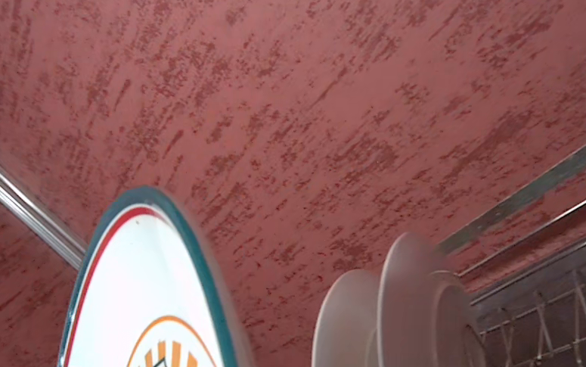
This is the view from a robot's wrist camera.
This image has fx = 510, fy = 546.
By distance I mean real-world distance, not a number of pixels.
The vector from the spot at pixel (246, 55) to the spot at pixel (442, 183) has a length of 10.0 inches.
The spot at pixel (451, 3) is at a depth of 19.0 inches.
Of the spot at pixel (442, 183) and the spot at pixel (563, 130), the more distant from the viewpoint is the spot at pixel (442, 183).
